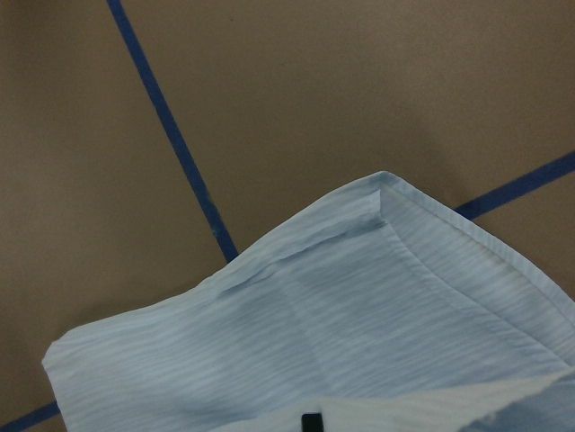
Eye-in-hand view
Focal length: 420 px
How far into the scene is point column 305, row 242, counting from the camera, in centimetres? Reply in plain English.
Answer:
The range from the camera to point column 305, row 242 is 25.7 cm.
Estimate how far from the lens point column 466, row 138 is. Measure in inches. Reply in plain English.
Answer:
From the viewpoint of this photo, point column 466, row 138 is 9.4 in away.
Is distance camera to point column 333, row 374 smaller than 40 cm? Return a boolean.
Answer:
True
